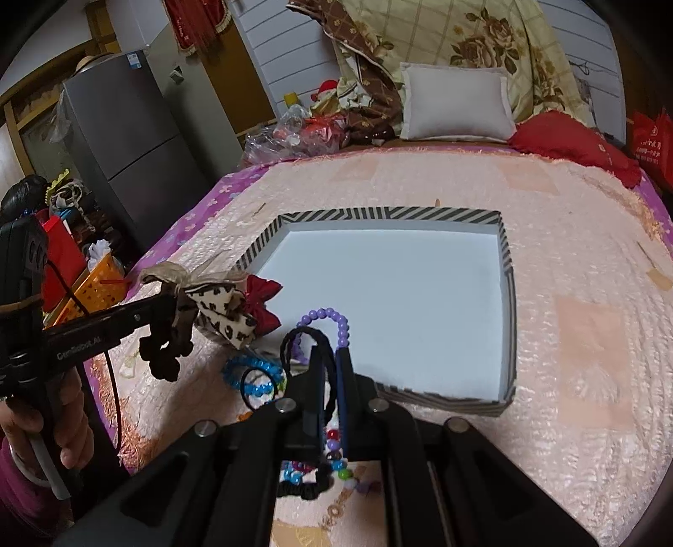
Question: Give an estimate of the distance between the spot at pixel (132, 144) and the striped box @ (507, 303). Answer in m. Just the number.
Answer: 1.582

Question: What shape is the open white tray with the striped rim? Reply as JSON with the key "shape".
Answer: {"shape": "rectangular"}

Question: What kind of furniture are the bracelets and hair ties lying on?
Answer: A bed

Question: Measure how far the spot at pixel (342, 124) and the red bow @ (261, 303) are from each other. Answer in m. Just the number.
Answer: 0.842

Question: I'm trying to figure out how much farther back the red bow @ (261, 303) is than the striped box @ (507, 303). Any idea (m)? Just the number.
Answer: 0.119

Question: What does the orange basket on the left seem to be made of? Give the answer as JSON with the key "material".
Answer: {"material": "plastic"}

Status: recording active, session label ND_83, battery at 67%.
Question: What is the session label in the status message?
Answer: ND_83

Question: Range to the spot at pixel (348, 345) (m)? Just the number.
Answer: 0.237

